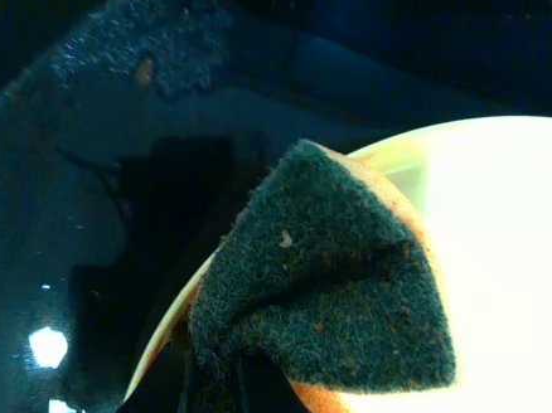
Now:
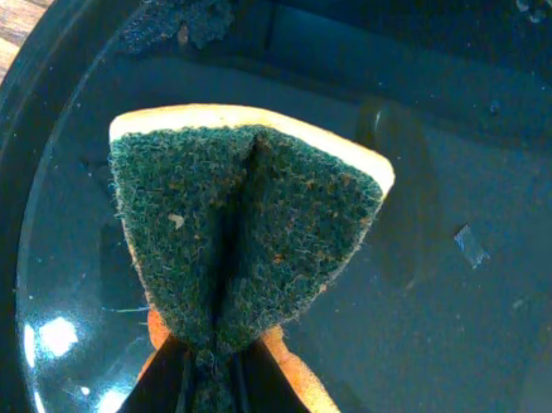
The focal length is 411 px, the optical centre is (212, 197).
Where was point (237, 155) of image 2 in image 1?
moved
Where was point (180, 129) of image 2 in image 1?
moved
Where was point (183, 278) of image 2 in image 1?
moved
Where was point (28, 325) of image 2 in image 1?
out of view
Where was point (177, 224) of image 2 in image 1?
moved
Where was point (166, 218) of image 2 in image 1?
moved
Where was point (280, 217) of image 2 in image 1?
moved
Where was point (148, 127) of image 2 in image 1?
moved
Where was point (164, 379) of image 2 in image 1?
on the gripper
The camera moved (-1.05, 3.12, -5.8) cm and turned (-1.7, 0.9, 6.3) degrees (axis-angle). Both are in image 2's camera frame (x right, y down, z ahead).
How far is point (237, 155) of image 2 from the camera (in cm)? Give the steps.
In image 1: it moved, so can't triangulate
Estimated depth: about 7.5 cm
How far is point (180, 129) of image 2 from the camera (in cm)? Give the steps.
In image 1: it moved, so can't triangulate
Estimated depth: about 7.2 cm
